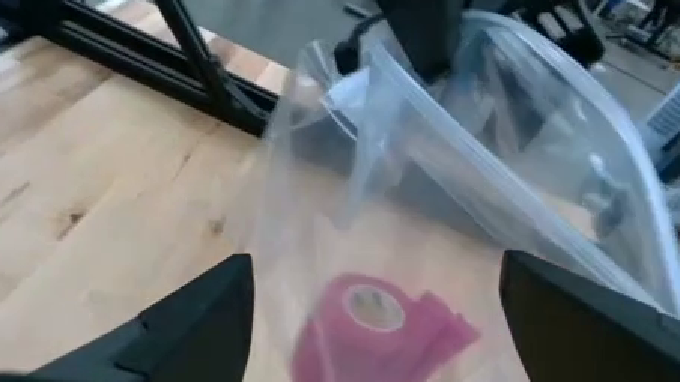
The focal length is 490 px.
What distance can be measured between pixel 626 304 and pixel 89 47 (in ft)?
1.960

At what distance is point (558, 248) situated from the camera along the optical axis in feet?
0.413

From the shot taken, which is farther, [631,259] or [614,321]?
[631,259]

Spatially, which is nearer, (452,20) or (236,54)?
(452,20)

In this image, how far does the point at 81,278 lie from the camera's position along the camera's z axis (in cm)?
35.6

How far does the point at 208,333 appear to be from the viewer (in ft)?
0.250

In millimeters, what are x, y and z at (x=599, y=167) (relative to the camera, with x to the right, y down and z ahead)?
(72, -7, 138)

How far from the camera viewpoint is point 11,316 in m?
0.317

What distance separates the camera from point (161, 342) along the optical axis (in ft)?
0.213

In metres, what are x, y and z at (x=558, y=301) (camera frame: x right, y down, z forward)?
(0.037, 0.019, 0.083)

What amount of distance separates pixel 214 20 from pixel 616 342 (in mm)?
2424

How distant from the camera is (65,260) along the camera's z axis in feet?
1.184

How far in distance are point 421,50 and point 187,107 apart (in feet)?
1.466

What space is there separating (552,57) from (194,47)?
444 mm

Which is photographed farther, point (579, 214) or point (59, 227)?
point (59, 227)

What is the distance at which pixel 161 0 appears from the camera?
0.489 metres

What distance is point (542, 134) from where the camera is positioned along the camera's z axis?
148 millimetres

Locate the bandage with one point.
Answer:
(366, 342)
